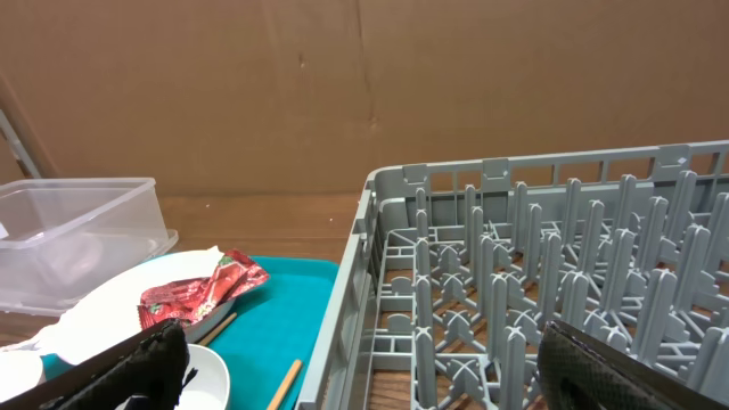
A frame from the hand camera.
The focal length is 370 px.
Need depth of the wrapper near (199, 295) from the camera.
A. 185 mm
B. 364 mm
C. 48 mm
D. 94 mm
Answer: B
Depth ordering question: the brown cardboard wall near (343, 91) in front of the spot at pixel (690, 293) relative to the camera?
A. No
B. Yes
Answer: A
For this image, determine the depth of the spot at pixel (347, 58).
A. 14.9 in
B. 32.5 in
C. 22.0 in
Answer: C
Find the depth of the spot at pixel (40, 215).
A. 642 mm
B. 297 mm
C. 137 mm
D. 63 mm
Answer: A
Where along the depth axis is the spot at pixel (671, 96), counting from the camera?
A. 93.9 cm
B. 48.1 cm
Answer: B
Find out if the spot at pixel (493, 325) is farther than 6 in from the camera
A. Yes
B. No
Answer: A
